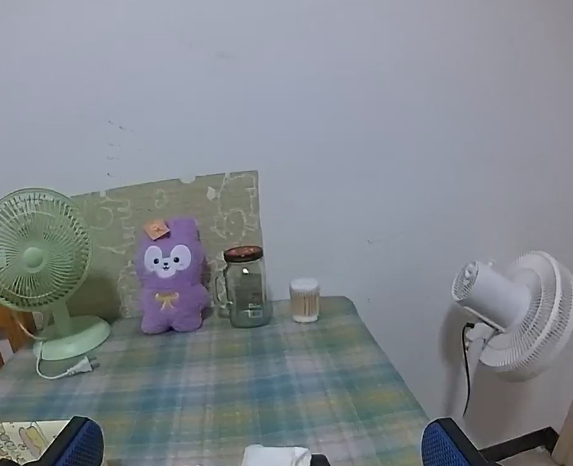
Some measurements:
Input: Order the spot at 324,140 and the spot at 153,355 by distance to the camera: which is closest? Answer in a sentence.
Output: Between the spot at 324,140 and the spot at 153,355, the lens is nearest to the spot at 153,355.
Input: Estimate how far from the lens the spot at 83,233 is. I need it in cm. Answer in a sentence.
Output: The camera sees the spot at 83,233 at a depth of 58.7 cm.
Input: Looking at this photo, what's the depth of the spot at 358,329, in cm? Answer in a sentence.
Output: From the lens, the spot at 358,329 is about 65.9 cm away.
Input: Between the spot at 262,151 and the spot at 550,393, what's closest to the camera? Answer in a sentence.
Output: In the depth comparison of the spot at 262,151 and the spot at 550,393, the closer one is the spot at 262,151.
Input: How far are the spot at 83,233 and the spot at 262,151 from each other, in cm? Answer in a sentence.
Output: A string stretched from the spot at 83,233 to the spot at 262,151 would measure 37.0 cm.
